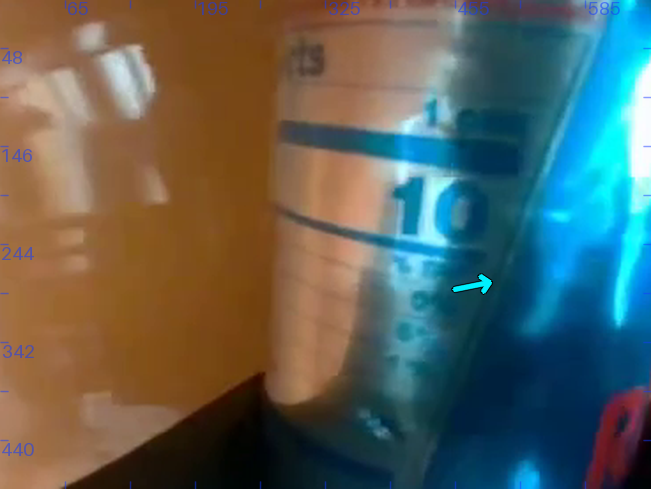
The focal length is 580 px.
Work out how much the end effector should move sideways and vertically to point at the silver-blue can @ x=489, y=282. right: 0.2 cm, then up: 3.5 cm
